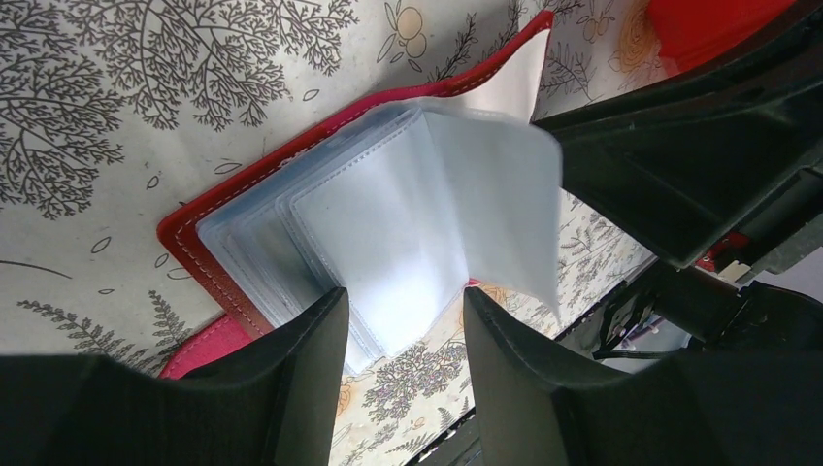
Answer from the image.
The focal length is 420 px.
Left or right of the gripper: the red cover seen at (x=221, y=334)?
Left.

